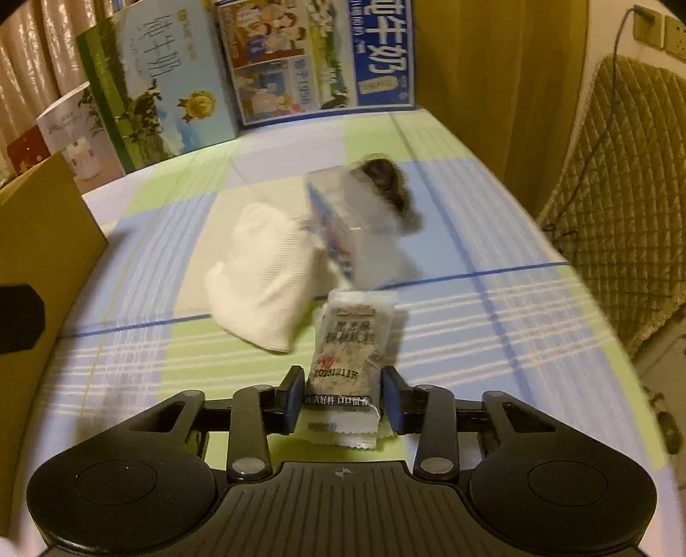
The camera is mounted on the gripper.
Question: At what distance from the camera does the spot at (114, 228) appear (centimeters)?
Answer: Roughly 31.2 centimeters.

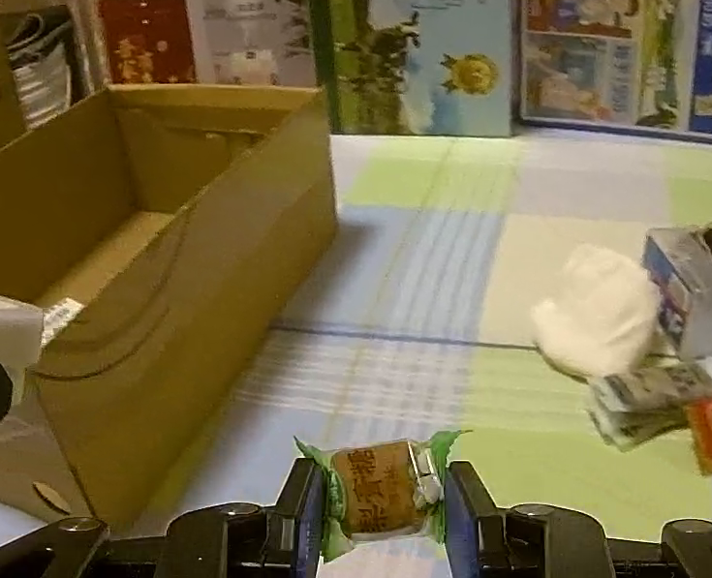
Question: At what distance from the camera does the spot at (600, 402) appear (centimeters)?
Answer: Roughly 40.2 centimeters.

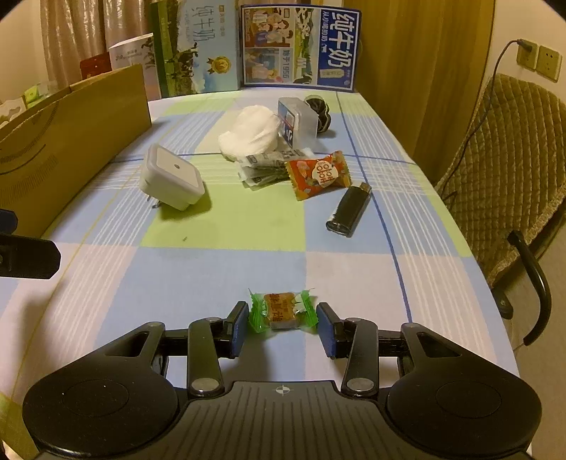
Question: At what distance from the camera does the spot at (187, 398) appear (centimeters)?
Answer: Roughly 5.4 centimeters.

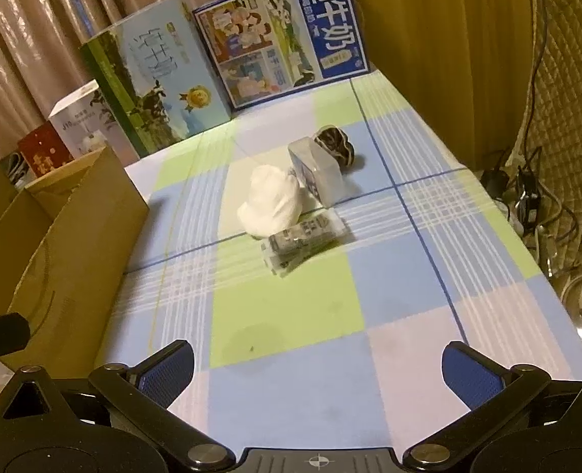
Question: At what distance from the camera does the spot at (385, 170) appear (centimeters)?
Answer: Roughly 45.2 centimeters.

